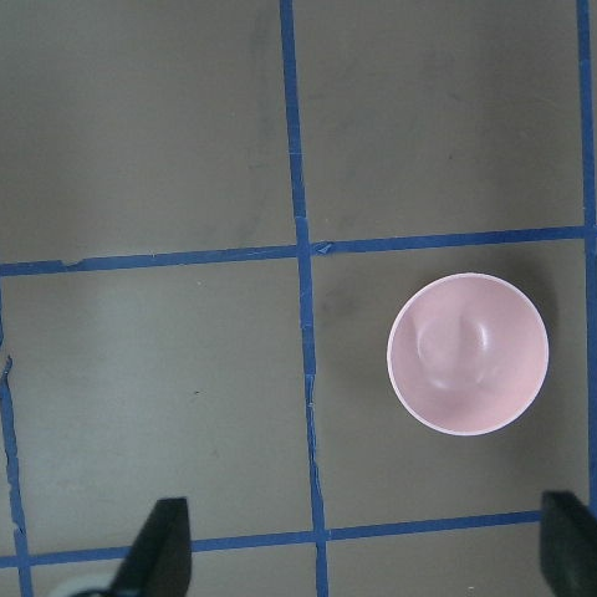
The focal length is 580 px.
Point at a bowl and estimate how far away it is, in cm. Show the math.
Pixel: (469, 338)
Endpoints: (387, 353), (547, 353)
Size in the image = 547 - 387 = 160 px
Actual size ≈ 11.7 cm
Distance from the camera = focal length · actual size / size in the image = 580 · 11.7 / 160 = 42.4 cm
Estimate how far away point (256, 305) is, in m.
0.460
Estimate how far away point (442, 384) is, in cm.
46.8
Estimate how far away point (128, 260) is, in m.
0.451
